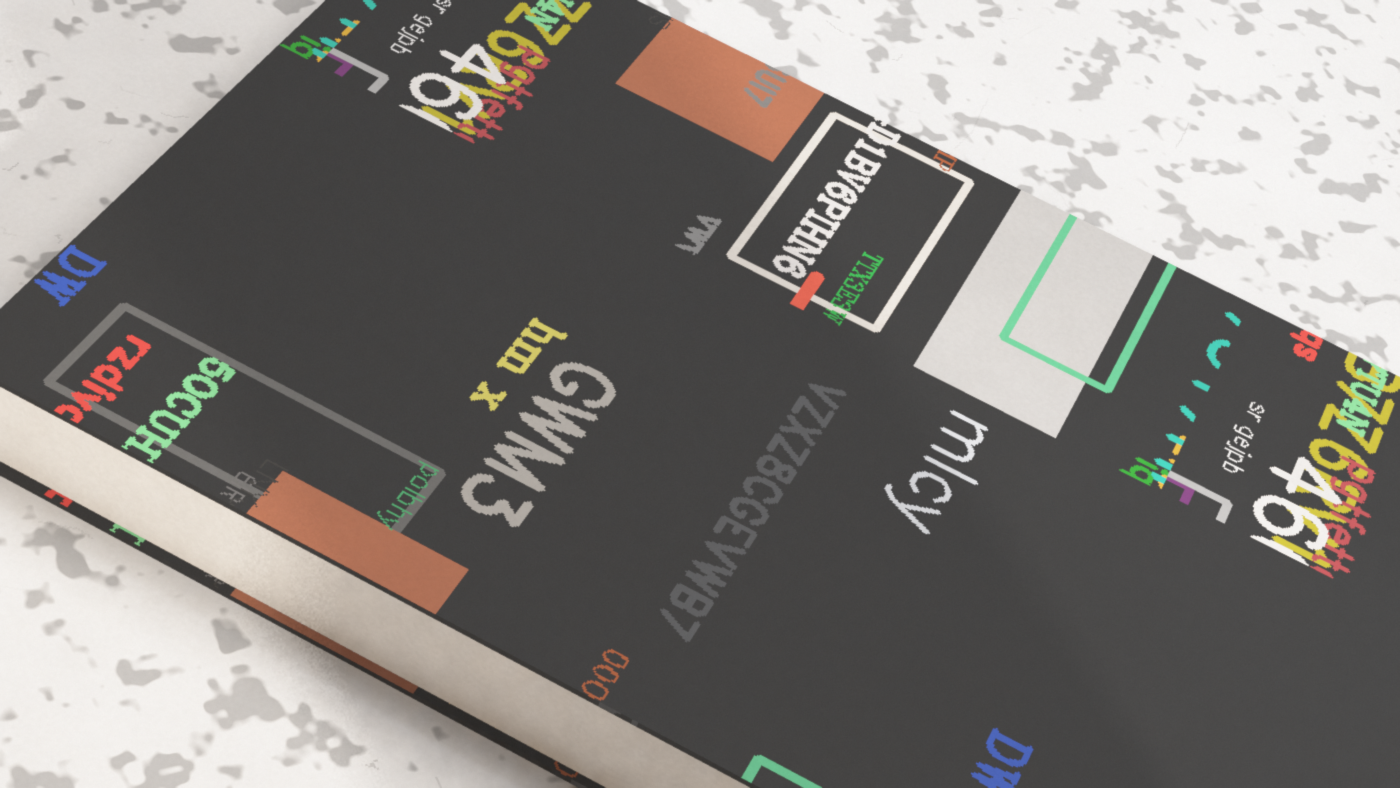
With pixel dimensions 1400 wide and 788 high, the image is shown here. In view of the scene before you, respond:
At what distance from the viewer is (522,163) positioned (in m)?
0.423

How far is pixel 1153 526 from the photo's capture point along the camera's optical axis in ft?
1.320

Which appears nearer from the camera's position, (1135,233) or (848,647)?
(848,647)

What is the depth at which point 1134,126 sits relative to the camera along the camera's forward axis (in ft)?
1.641

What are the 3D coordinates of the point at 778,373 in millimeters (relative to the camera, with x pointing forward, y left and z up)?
(405, -12, 3)

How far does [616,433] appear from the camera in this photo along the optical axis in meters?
0.388

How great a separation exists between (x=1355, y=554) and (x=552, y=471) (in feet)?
0.402

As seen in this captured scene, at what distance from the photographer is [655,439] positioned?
1.278 ft

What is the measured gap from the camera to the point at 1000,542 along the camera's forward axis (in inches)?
15.45

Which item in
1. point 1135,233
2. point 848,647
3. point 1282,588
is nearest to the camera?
point 848,647

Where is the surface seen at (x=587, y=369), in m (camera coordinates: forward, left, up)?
(0.396, 0.016, 0.004)

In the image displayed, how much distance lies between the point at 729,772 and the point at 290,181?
11.7 cm

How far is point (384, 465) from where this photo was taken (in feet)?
1.225

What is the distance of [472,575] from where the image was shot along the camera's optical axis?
36.4cm

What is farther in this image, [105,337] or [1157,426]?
[1157,426]

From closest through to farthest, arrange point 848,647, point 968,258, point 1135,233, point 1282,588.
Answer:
point 848,647, point 1282,588, point 968,258, point 1135,233

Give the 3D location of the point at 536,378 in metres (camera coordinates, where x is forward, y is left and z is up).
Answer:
(0.392, 0.023, 0.002)

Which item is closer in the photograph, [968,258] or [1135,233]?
[968,258]

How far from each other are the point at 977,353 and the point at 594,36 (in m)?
0.085

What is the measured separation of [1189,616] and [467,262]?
0.117 meters

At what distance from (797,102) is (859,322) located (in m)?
0.051

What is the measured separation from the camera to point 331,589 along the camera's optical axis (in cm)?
36.6
